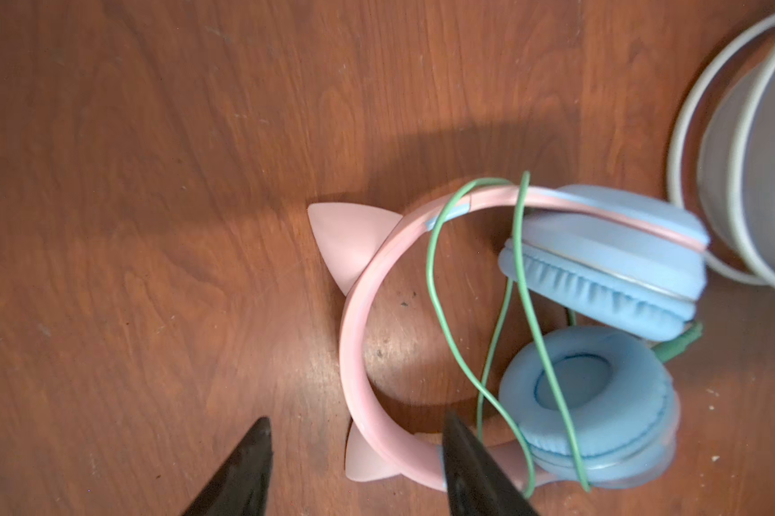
Drawing a vertical line through the pink headband at (362, 252), how many of the cat-ear headphones at (611, 249) and the pink headband at (362, 252) lie strictly to its right in the picture: one or none? Answer: one
After turning the image 90 degrees counterclockwise, is the cat-ear headphones at (611, 249) below or above the pink headband at (362, 252)? Answer: above
